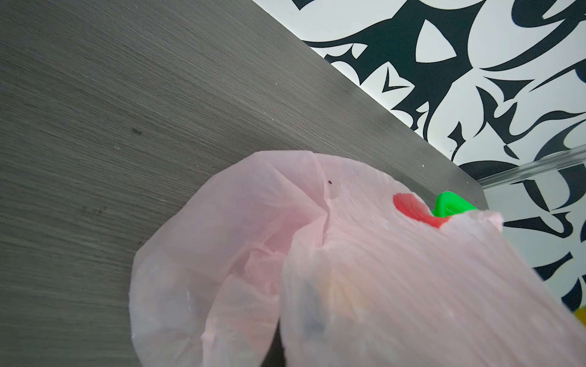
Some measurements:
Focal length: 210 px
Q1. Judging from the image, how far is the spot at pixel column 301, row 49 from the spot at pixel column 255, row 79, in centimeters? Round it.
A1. 16 cm

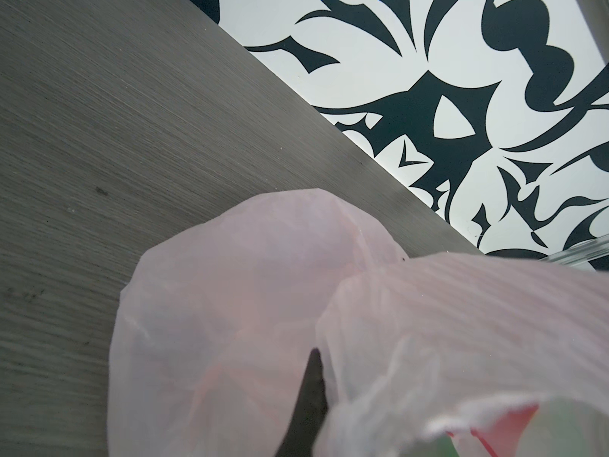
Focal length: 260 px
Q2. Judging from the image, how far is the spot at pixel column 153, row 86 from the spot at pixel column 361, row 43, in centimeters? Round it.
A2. 34 cm

